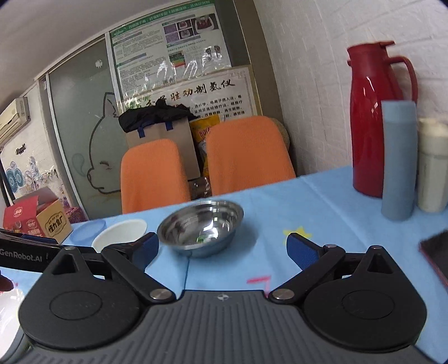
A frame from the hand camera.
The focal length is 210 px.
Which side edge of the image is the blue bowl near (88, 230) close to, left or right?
left
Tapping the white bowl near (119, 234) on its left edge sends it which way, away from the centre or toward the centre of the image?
toward the centre
